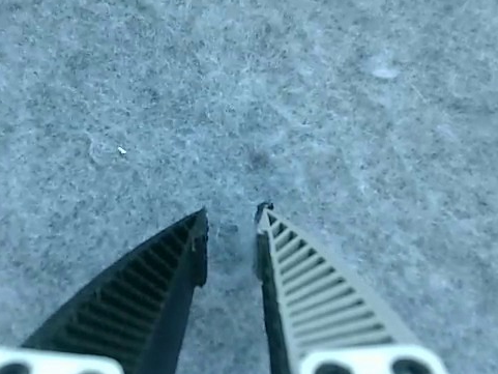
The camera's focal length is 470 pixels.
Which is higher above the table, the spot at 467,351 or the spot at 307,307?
Of the spot at 467,351 and the spot at 307,307, the spot at 307,307 is higher.
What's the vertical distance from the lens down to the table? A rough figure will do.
The camera is 14 centimeters above the table.
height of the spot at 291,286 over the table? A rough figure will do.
The spot at 291,286 is 4 centimeters above the table.
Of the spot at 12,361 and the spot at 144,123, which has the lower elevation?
The one that's lower is the spot at 144,123.
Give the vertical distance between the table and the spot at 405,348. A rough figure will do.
Measured up from the table, the spot at 405,348 is at 5 centimeters.
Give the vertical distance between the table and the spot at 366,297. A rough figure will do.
Measured up from the table, the spot at 366,297 is at 4 centimeters.
